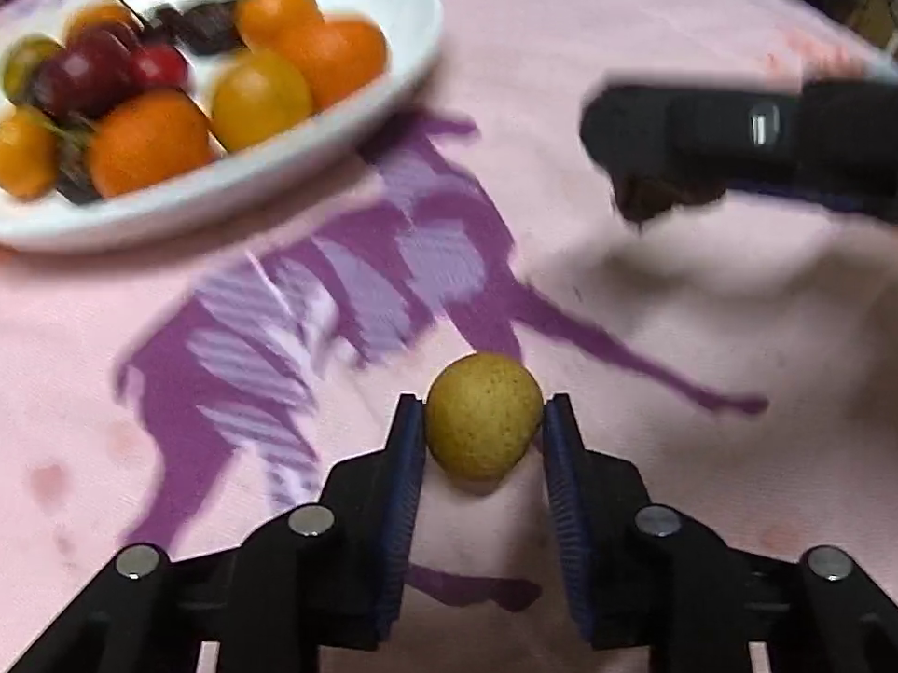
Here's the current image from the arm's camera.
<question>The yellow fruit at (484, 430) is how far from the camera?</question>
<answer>Maybe 4.6 inches.</answer>
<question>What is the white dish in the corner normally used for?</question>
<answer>It is normally used for holding or serving food.</answer>
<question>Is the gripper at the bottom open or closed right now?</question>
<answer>It is partly open, with its fingers on either side of a small round yellowish object.</answer>
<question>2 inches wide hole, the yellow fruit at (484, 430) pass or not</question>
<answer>Yep.</answer>
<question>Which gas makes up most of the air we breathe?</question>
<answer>Nitrogen</answer>
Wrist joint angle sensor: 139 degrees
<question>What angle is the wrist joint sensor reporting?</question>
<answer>139 degrees</answer>
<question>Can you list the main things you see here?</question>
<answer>Small fruits, a white dish, a patterned cloth, a black gripper and another dark device</answer>
